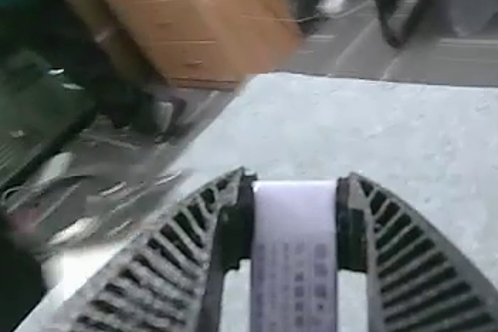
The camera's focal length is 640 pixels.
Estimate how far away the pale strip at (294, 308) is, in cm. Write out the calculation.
True size ≈ 1.6 cm
Opposite edges: (248, 308), (336, 308)
Size in the image = 336 - 248 = 88 px
Distance = focal length × true size / size in the image = 640 × 1.6 / 88 = 11.6 cm
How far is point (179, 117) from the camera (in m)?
2.348
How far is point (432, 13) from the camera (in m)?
2.085
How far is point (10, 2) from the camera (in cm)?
211.1
